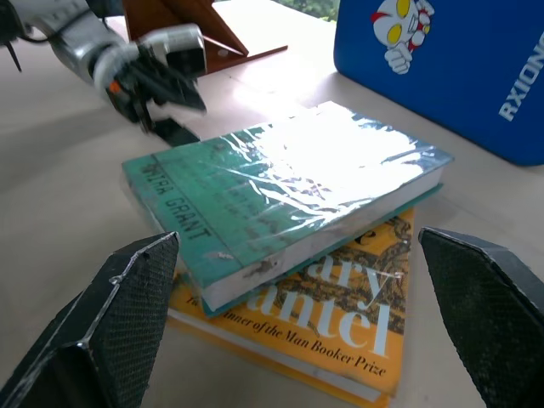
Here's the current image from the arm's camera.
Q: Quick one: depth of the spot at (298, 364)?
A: 0.172 metres, roughly.
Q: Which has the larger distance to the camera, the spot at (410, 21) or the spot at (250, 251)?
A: The spot at (410, 21) lies farther out.
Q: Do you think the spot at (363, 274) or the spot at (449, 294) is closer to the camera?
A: The spot at (449, 294) is closer to the camera.
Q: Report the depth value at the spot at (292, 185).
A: It's 0.225 metres away.
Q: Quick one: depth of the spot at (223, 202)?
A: Estimated at 0.209 metres.
